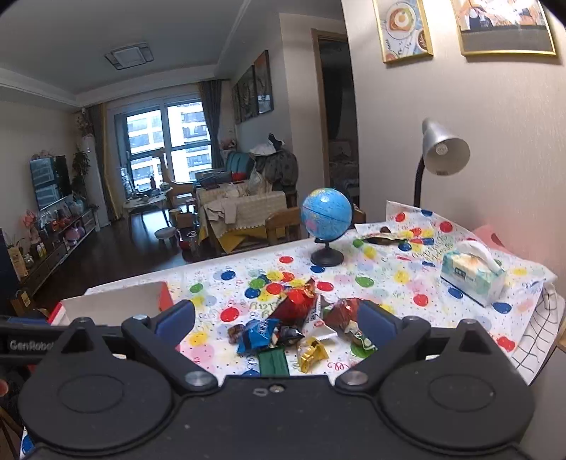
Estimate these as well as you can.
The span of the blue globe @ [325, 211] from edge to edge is 133 mm.
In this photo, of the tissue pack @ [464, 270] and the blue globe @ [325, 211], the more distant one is the blue globe.
